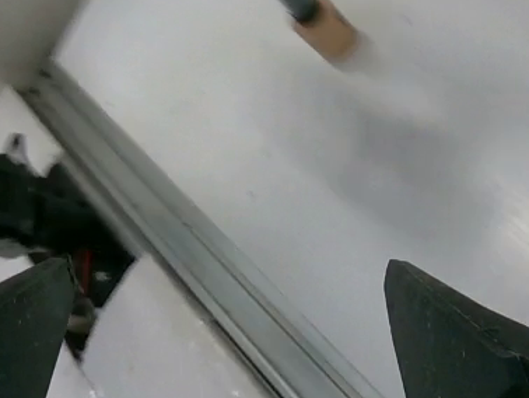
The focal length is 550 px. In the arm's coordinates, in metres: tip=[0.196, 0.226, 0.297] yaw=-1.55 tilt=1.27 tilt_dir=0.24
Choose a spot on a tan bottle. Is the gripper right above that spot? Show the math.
Tan bottle: pixel (321, 24)
Going straight down, the gripper lands at: (477, 343)
Error right in the image: about -0.073 m
Error up in the image: about 0.242 m
Image right, in the arm's axes = (cos(yaw), sin(yaw)) = (cos(-1.55), sin(-1.55)) = (0.021, -1.000)
Image up, in the arm's axes = (-sin(yaw), cos(yaw)) = (1.000, 0.021)
Move = error right * image right + error up * image up = -0.073 * (0.021, -1.000) + 0.242 * (1.000, 0.021) = (0.240, 0.078) m
Goal = tip + move = (0.196, 0.226) + (0.240, 0.078) = (0.436, 0.304) m
Length of the move = sqrt(0.240^2 + 0.078^2) = 0.252 m
Lined up (within 0.02 m)? 0.252 >= 0.02, so no
